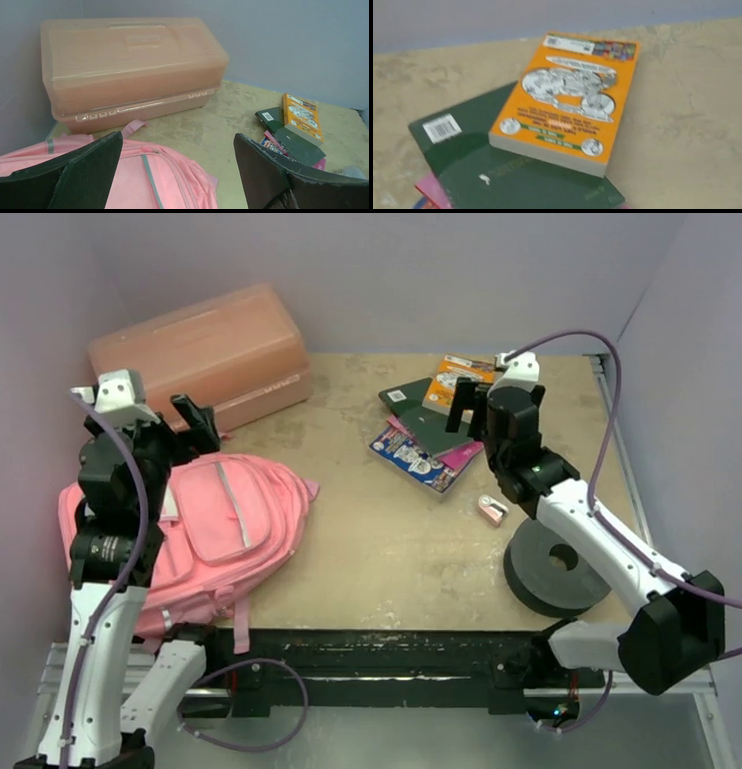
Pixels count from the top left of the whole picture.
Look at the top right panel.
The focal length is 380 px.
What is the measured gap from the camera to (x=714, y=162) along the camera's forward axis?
421 millimetres

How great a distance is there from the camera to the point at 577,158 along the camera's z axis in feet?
1.258

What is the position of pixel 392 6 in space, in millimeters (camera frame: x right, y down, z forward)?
(-223, -131, 517)

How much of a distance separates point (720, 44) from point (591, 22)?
0.180 meters

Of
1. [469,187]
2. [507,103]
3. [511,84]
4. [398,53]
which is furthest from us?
[398,53]

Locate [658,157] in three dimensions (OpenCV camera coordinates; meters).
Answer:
(0.116, 0.061, 0.430)

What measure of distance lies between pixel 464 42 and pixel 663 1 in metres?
0.291

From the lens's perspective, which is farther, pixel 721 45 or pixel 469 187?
pixel 721 45

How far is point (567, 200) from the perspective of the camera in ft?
1.214

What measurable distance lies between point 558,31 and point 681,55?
177 millimetres

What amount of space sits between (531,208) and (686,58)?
0.979 feet

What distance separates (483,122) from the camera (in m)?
0.439

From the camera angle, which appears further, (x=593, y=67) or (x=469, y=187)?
(x=593, y=67)

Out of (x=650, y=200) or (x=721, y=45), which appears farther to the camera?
(x=721, y=45)

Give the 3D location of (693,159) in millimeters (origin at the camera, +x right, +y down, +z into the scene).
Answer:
(154, 62, 426)

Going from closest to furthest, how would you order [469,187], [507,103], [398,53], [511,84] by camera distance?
[469,187] → [507,103] → [511,84] → [398,53]

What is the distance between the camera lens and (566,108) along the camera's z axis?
1.406 ft

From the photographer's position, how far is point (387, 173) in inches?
17.59

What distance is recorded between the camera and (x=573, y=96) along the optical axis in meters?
0.444

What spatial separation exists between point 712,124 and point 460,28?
36.5 centimetres

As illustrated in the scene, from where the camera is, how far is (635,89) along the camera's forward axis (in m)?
0.490

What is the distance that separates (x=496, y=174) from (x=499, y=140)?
1.51 inches

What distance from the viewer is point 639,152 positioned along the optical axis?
43.5 cm
